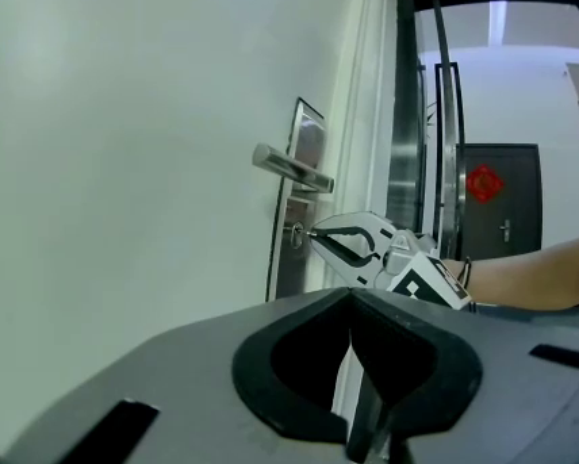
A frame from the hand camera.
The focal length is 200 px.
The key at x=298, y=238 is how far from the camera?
around 0.311 m
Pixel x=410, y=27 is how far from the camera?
around 0.473 m
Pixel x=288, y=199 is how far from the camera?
around 0.288 m
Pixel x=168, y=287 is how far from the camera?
around 0.197 m
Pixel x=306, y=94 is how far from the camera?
around 0.277 m
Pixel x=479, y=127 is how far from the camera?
around 1.987 m
